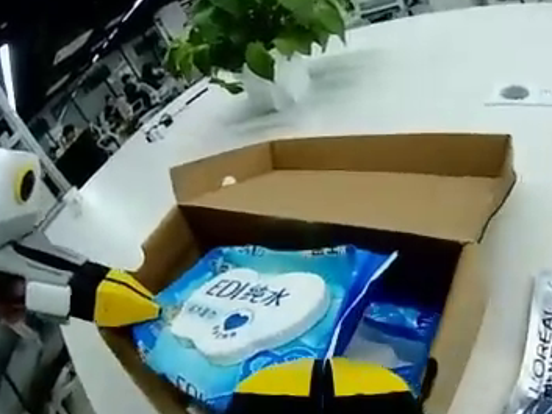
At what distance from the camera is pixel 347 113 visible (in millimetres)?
511

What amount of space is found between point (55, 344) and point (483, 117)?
96.02 inches

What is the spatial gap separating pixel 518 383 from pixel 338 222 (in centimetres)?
15.6

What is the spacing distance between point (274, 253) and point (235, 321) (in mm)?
58

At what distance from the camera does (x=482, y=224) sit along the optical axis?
14.3cm

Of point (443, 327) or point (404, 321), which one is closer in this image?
point (443, 327)

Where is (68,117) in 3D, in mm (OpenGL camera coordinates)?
(-4024, 1680, -5231)

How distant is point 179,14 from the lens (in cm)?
549.6

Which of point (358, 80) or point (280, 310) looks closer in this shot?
point (280, 310)

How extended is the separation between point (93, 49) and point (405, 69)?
653.9cm

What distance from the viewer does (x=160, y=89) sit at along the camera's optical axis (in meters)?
5.404

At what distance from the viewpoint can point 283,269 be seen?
0.644 feet

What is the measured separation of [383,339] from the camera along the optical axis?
0.170m

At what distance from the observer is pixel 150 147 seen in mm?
1082

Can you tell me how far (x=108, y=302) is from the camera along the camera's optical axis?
7.62 inches

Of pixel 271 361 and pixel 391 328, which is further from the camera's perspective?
pixel 391 328

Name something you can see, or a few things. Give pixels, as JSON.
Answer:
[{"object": "open brown cardboard shoe box", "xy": [352, 182]}, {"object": "white pot", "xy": [280, 86]}]

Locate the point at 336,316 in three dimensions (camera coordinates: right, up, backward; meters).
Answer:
(0.027, -0.051, -0.145)
